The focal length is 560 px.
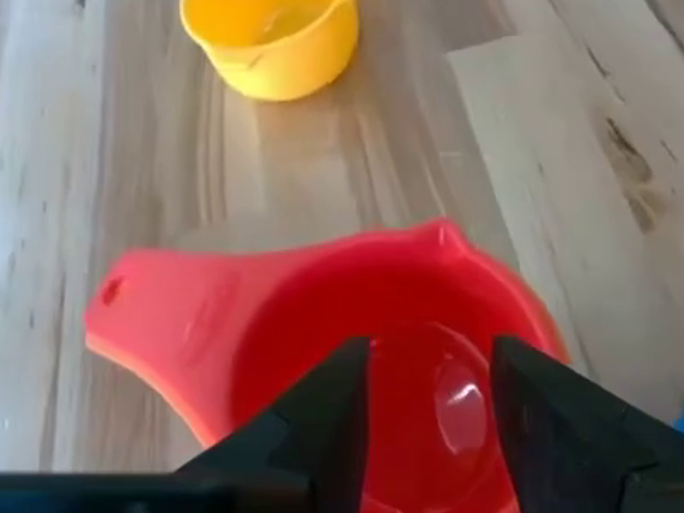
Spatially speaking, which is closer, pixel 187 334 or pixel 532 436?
pixel 532 436

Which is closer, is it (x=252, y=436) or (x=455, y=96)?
(x=252, y=436)

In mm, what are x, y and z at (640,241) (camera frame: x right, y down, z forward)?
(104, -5, 185)

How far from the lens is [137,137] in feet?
0.862

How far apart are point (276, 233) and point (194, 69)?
107 millimetres

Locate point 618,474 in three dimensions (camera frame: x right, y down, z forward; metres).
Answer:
(0.030, 0.024, 0.058)

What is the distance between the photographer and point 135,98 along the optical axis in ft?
0.901

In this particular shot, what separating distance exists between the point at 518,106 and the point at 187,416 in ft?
0.559

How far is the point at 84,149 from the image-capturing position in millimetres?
267

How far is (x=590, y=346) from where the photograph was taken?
0.571 ft

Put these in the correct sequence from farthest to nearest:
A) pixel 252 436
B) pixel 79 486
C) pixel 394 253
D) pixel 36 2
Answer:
pixel 36 2 → pixel 394 253 → pixel 252 436 → pixel 79 486

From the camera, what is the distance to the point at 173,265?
0.165 metres

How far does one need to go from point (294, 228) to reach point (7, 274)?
4.96 inches

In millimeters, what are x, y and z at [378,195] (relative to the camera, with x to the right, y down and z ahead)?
(15, -24, 219)

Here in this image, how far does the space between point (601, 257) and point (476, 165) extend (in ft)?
0.195

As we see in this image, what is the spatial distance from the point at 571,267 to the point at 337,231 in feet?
0.287

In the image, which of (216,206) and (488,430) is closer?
(488,430)

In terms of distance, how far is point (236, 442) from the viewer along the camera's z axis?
0.065 meters

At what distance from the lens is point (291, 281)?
14.8cm

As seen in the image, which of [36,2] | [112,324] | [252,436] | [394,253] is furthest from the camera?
[36,2]

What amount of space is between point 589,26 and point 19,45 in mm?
292

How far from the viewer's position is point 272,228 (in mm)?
223

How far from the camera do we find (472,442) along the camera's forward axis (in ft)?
0.495
